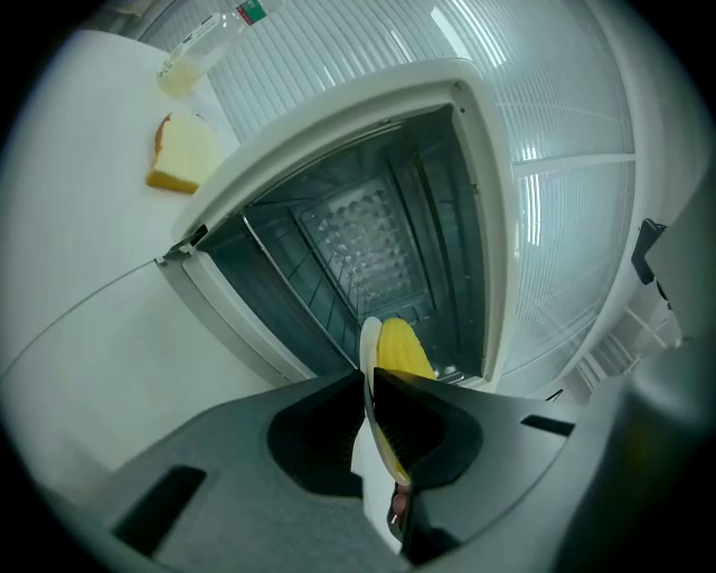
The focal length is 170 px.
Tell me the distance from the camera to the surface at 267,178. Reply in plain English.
The camera is 3.2 inches from the surface at 267,178.
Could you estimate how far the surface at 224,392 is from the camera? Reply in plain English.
It's roughly 4.6 inches from the lens.
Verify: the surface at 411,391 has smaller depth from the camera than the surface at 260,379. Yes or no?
Yes
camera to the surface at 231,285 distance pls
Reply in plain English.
It's 5.3 inches away.
